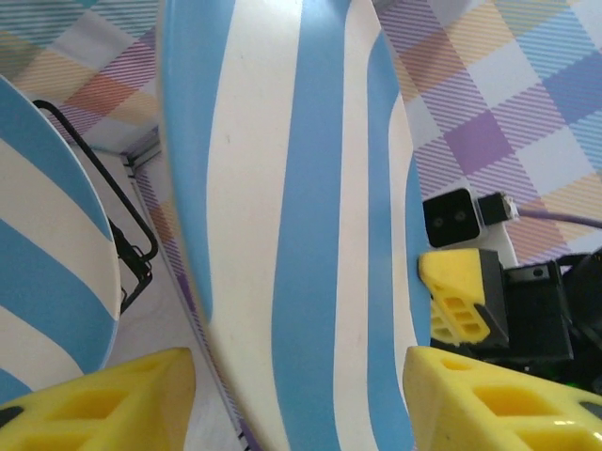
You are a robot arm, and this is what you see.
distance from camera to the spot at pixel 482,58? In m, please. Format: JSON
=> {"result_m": 0.651}
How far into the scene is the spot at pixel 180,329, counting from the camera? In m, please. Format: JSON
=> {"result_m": 0.725}
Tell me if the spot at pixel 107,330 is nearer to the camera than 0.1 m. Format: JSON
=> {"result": false}
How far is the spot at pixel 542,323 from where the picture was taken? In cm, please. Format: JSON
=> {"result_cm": 22.5}
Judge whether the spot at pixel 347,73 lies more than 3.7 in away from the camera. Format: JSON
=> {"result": true}
